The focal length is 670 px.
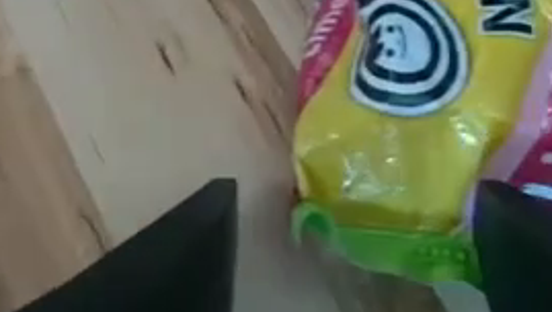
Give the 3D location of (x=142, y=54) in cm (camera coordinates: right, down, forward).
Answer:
(-2.4, -1.9, 12.1)

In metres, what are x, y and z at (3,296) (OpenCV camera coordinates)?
(-0.040, 0.020, 0.101)

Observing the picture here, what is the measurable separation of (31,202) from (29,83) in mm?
21

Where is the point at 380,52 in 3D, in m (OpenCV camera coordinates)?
(0.016, -0.016, 0.099)

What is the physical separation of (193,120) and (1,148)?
0.103 ft

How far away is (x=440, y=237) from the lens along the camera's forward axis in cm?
9.8

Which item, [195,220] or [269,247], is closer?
[195,220]

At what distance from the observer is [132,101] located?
0.117 metres

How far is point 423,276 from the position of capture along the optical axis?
0.333ft

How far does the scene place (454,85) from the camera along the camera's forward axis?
0.320ft

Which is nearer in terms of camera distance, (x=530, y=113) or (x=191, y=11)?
(x=530, y=113)

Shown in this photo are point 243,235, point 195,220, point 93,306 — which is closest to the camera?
point 93,306

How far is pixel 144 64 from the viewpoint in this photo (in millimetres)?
120

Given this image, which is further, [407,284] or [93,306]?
[407,284]

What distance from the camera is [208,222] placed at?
0.087 meters

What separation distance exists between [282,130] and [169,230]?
0.135 ft

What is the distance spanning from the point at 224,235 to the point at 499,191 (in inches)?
1.64

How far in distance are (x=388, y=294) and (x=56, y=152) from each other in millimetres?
59

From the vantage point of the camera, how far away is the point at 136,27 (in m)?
0.123

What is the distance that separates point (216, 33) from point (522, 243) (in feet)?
0.222

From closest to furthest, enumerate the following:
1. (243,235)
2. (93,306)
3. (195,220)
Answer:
(93,306) < (195,220) < (243,235)

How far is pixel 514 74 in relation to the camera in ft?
0.323

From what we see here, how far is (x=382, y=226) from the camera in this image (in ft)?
0.320
